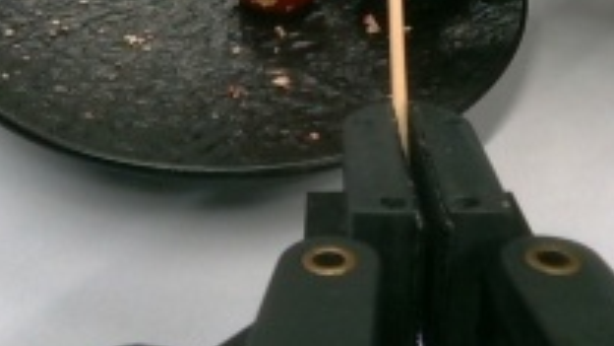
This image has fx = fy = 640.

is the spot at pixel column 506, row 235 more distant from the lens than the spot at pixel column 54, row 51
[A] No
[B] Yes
A

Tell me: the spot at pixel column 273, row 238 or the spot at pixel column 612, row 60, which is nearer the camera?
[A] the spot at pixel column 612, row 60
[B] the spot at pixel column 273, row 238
B

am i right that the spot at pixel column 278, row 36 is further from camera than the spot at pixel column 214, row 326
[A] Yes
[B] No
A

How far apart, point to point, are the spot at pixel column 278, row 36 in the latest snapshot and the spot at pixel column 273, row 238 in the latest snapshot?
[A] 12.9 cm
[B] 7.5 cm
B

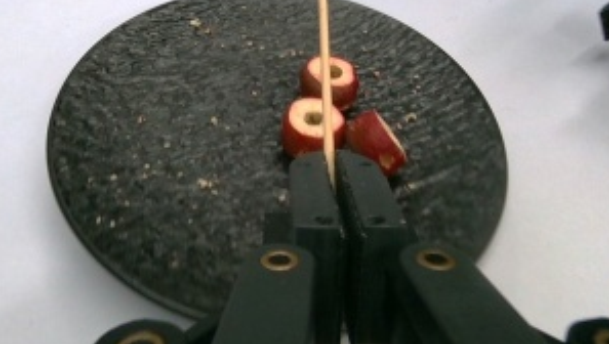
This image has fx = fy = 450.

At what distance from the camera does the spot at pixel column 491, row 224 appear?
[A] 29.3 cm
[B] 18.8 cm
B

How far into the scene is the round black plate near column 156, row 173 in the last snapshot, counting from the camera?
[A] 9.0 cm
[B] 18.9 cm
B

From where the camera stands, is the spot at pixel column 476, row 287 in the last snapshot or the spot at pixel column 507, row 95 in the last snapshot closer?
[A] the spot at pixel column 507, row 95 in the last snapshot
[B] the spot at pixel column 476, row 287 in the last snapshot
B

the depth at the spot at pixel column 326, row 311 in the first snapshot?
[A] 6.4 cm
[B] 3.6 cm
A

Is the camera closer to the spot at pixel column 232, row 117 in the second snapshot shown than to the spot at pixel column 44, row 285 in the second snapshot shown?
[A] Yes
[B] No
B

